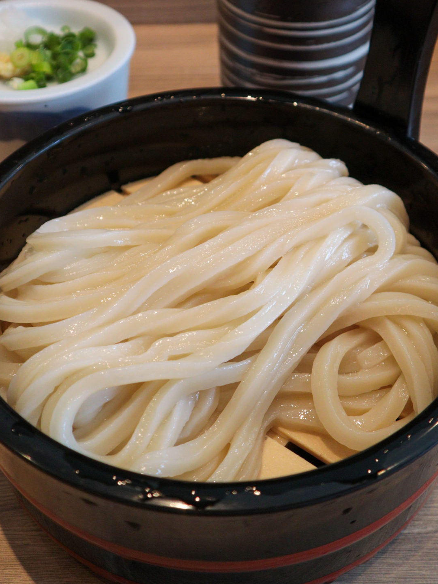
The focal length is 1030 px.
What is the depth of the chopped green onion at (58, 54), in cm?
44.3
